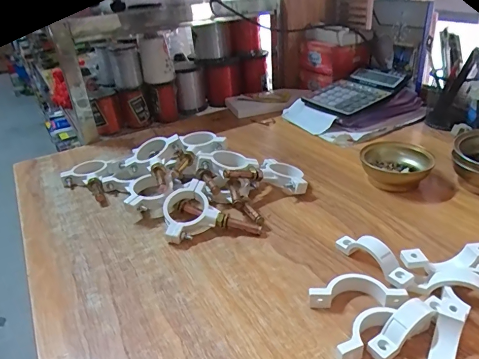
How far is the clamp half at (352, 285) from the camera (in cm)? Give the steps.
Opposite edges: (308, 290), (407, 291)
True size: about 9.5 cm
Size in pixels = sqrt((407 - 308)^2 + (291 - 290)^2) = 99 px
Focal length: about 370 px
Depth = focal length * true size / size in pixels = 370 * 9.5 / 99 = 35.5 cm
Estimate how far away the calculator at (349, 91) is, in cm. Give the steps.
Opposite edges: (301, 99), (409, 77)
True size: about 22.2 cm
Size in pixels = sqrt((409 - 301)^2 + (99 - 77)^2) = 110 px
Depth = focal length * true size / size in pixels = 370 * 22.2 / 110 = 74.7 cm
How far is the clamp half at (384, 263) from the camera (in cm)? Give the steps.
Opposite edges: (343, 236), (414, 281)
True size: about 8.8 cm
Size in pixels = sqrt((414 - 343)^2 + (281 - 236)^2) = 84 px
Depth = focal length * true size / size in pixels = 370 * 8.8 / 84 = 38.8 cm
